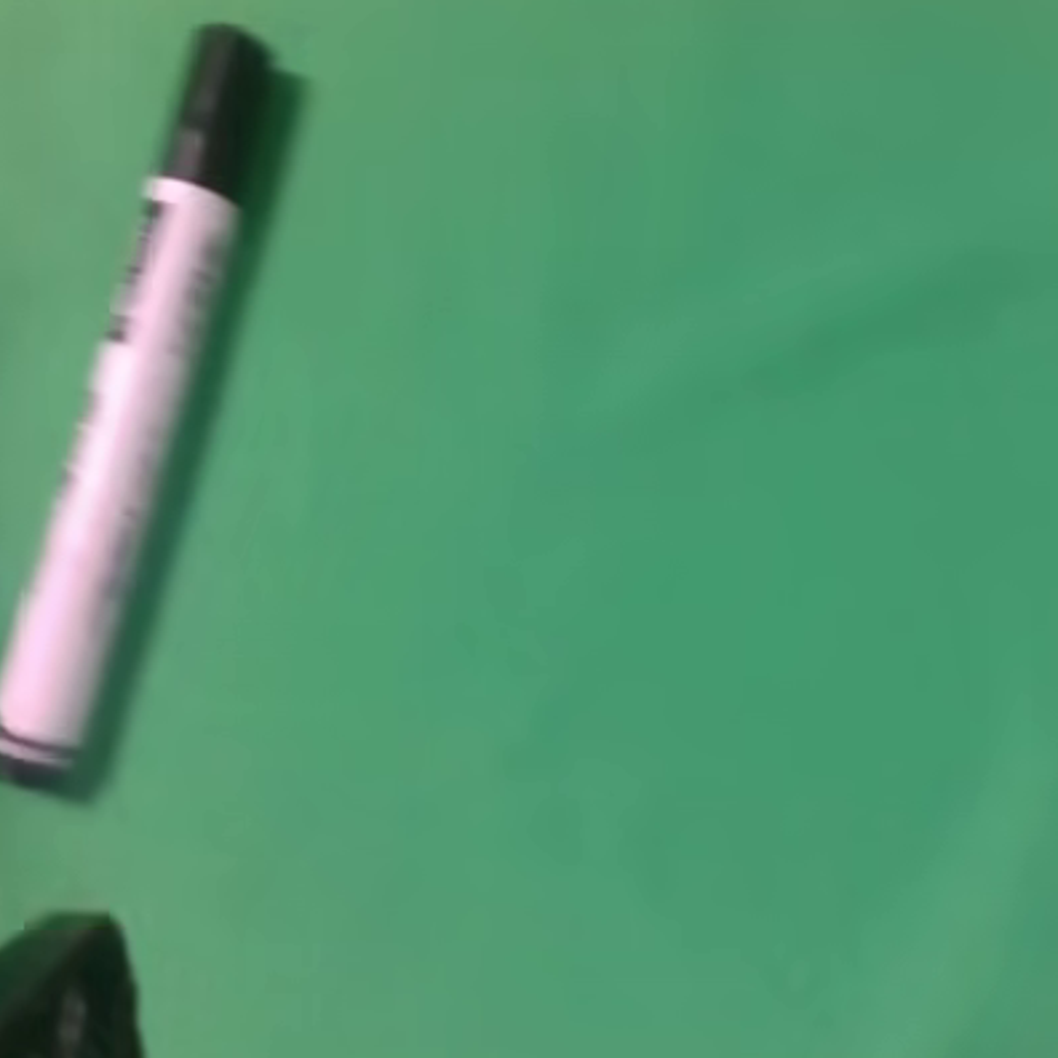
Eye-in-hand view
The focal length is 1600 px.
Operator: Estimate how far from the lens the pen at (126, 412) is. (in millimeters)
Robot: Somewhere near 299 millimeters.
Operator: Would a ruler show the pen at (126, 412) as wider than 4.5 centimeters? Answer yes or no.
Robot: No.
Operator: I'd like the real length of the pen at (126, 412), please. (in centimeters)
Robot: It measures roughly 14.6 centimeters.
